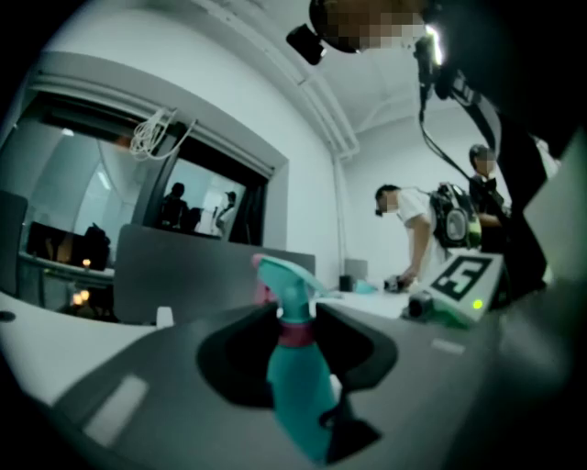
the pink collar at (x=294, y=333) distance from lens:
9.0 centimetres
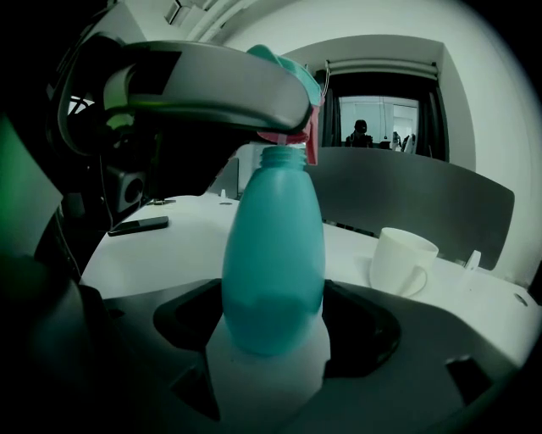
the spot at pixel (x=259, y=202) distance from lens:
6.4 centimetres
